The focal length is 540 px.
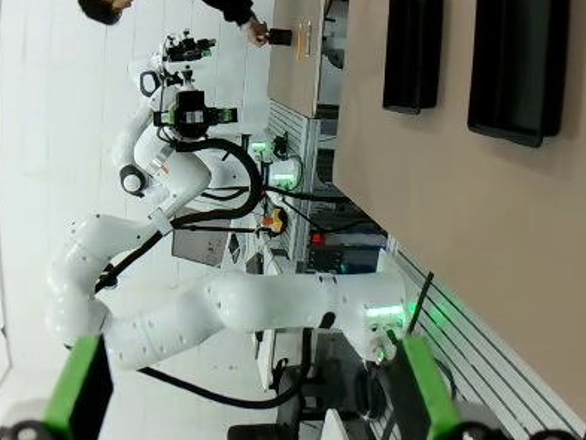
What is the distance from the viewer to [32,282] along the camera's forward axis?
3.51 meters

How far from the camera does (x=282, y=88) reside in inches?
100.75

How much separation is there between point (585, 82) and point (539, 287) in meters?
0.19

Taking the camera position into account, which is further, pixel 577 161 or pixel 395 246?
pixel 395 246

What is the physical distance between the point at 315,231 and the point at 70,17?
2218 mm

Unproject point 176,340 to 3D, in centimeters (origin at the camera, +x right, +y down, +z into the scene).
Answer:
(-21.3, 22.6, 95.7)

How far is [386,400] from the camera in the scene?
1137 millimetres

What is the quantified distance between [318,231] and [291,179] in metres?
0.35

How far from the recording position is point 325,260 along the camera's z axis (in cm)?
233.6

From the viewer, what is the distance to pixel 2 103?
124.54 inches

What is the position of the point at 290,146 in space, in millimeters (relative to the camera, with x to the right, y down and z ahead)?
(-11, -324, 2362)

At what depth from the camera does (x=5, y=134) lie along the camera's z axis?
10.573ft

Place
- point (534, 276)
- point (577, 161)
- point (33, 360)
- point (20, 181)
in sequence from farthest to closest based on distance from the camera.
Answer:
1. point (33, 360)
2. point (20, 181)
3. point (534, 276)
4. point (577, 161)

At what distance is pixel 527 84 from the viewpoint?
492mm

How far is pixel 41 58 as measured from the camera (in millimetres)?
3155

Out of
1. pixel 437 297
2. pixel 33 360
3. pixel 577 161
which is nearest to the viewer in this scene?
pixel 577 161

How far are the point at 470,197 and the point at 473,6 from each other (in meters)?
0.23

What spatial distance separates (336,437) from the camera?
4.239ft

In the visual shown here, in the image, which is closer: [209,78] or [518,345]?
[518,345]

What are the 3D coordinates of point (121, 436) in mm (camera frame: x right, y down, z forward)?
(-1119, 1464, 3252)

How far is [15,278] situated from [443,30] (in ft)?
11.93

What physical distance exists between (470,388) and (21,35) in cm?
342.6
